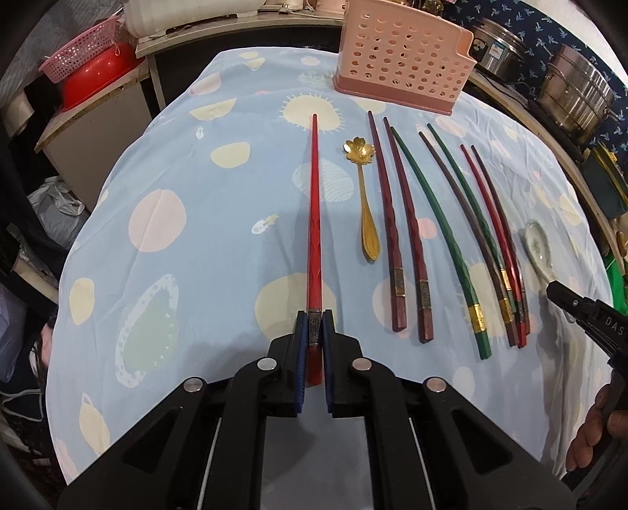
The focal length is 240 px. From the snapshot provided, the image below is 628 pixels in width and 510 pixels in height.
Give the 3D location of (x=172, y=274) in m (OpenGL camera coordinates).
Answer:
(-0.088, -0.012, -0.131)

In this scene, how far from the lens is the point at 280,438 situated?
97 mm

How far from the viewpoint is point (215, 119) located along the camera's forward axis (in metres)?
0.202

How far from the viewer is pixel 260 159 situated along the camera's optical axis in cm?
18.3

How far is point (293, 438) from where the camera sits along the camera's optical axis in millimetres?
98

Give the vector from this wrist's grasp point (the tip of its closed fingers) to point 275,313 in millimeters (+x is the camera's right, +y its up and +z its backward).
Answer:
(-22, 2, -1)

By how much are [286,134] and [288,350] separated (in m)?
0.189

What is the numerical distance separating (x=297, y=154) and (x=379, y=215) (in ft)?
0.282

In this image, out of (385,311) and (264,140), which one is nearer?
(385,311)

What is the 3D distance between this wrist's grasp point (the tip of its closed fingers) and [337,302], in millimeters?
18

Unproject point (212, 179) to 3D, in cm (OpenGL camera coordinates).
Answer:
(-7.8, 5.8, -16.8)

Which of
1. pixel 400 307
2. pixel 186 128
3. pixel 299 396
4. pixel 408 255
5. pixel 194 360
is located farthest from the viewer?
pixel 186 128

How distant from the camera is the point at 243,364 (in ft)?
0.376

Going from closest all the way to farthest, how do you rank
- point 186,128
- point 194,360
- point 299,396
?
1. point 299,396
2. point 194,360
3. point 186,128

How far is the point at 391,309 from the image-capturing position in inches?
5.54

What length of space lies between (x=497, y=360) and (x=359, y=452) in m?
0.118

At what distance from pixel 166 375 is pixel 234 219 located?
10.8 cm

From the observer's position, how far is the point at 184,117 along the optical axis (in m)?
0.199

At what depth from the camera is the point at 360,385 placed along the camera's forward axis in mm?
68

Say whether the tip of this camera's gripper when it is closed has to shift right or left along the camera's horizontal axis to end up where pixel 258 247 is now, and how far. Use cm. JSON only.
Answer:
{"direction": "left", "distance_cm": 3.5}

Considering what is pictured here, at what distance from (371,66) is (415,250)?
0.821 feet

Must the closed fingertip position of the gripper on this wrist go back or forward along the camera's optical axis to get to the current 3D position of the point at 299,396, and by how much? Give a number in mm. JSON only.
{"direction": "back", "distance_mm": 67}

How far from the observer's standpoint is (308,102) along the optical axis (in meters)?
0.230

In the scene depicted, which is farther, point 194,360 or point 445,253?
point 445,253

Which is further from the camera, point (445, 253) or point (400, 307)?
point (445, 253)

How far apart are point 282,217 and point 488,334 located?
0.567 feet

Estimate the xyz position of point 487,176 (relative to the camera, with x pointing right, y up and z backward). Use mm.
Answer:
(201, 91, -219)
